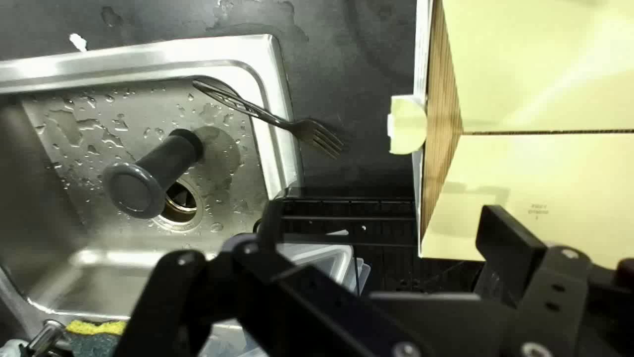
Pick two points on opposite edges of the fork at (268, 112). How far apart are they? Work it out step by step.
Physical span ≈ 12.9 cm
Opposite edges: (221, 89), (342, 148)
Span in the image = √((342 − 221)² + (148 − 89)²) = 135 px
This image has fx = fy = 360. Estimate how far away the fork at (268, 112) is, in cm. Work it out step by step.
Distance from the camera = focal length × physical span / span in the image = 360 × 12.9 / 135 = 34.4 cm
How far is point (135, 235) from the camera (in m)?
0.652
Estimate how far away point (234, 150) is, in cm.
52.4
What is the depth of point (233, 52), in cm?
32.3
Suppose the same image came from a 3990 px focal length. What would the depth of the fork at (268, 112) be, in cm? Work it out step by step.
Distance from the camera = focal length × physical span / span in the image = 3990 × 12.9 / 135 = 381.3 cm
